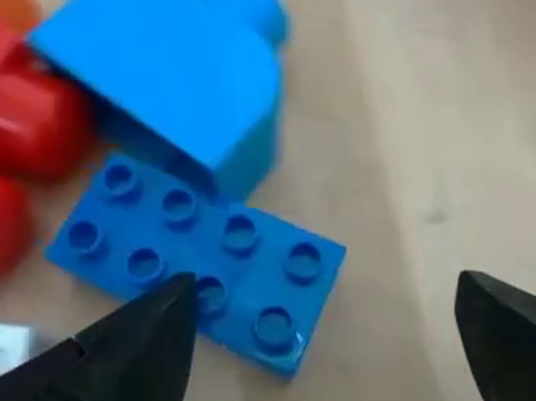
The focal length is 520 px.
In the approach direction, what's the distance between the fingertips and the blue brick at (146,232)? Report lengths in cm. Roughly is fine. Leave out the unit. 1
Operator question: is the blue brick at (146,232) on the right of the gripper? no
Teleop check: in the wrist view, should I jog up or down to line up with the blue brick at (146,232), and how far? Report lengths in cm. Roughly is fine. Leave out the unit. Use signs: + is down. -1
